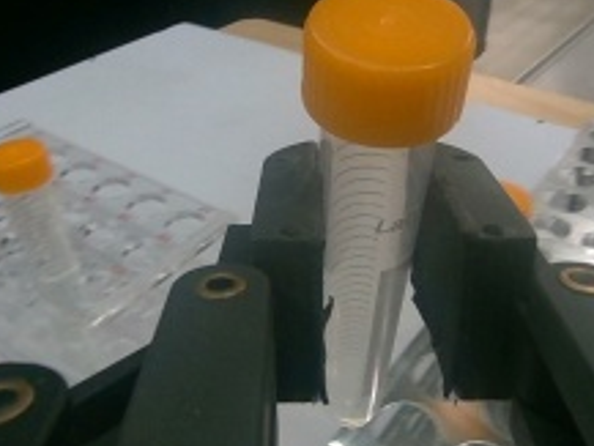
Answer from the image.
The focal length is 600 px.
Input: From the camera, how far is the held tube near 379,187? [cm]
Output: The camera is separated from the held tube near 379,187 by 7.8 centimetres.
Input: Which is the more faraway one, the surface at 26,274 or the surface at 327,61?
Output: Seen from the camera, of the surface at 26,274 and the surface at 327,61 the further one is the surface at 26,274.
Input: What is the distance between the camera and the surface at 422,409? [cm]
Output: Seen from the camera, the surface at 422,409 lies at a depth of 17.8 centimetres.
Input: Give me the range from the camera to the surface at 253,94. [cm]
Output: From the viewpoint of this photo, the surface at 253,94 is 51.3 centimetres away.
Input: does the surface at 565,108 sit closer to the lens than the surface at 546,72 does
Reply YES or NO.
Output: YES
